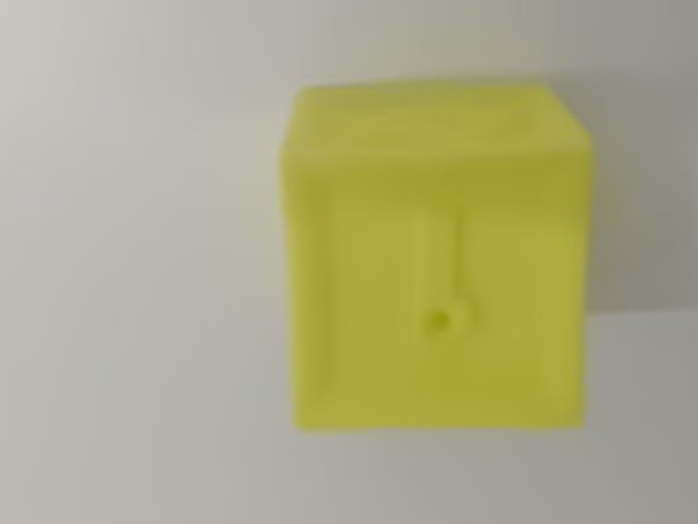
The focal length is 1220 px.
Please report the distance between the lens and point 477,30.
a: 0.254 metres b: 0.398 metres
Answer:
a
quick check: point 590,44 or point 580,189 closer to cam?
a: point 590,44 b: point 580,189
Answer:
b
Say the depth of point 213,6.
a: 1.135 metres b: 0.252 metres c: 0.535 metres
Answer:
b
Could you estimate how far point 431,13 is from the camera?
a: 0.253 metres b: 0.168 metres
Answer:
a
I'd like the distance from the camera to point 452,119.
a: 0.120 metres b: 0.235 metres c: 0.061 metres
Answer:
b
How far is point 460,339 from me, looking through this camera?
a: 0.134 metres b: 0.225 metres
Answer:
b
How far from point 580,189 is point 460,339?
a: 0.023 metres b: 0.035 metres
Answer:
b
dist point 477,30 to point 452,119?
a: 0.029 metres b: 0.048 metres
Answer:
a
